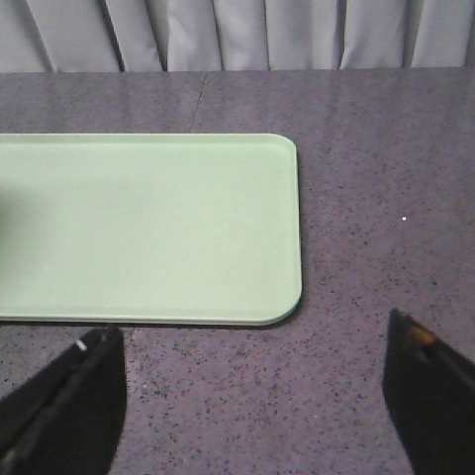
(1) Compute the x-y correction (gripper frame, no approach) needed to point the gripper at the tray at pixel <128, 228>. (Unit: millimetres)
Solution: 112 mm to the left / 91 mm down
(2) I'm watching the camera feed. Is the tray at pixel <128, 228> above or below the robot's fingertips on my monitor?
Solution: above
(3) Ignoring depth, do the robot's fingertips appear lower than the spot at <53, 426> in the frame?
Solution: no
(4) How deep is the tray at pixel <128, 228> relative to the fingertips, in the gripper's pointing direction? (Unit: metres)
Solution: approx. 0.327 m
